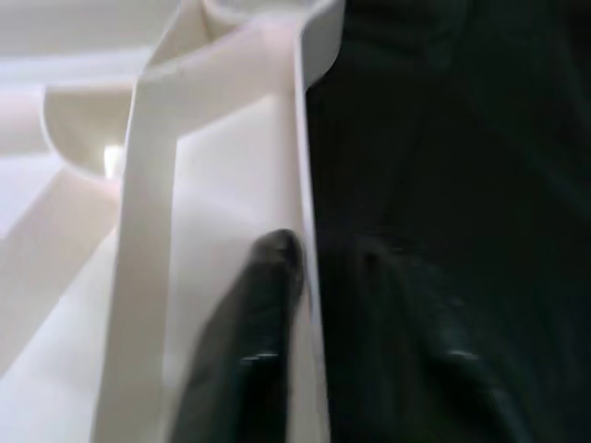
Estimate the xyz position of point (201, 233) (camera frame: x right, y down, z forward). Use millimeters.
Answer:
(-37, 4, 140)

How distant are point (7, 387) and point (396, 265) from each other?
0.437 ft

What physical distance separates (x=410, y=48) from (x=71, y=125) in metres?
0.158

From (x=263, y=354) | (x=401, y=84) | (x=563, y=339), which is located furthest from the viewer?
(x=401, y=84)

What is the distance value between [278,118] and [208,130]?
0.031 metres

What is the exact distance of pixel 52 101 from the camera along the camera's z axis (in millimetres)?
144

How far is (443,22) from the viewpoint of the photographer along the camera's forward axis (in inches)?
7.53

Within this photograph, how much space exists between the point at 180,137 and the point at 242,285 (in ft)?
0.362

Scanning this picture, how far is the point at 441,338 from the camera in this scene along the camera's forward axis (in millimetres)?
58

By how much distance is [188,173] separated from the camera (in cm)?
15.4

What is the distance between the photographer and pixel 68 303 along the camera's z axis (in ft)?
0.443

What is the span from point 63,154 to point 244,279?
4.39 inches

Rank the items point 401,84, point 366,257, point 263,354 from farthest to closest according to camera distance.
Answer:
1. point 401,84
2. point 366,257
3. point 263,354

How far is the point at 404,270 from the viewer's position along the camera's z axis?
72mm

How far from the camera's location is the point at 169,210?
146 millimetres

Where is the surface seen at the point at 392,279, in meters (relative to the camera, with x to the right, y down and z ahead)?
(0.018, 0.011, 0.072)

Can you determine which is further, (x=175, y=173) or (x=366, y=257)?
(x=175, y=173)

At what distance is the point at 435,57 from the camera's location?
18.4 cm

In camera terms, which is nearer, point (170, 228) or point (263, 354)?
point (263, 354)

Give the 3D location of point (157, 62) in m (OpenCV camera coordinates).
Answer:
(-0.059, -0.065, 0.154)

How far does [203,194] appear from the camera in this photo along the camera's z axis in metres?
0.149

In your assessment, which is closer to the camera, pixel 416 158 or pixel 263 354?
pixel 263 354

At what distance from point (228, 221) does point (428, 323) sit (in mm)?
95
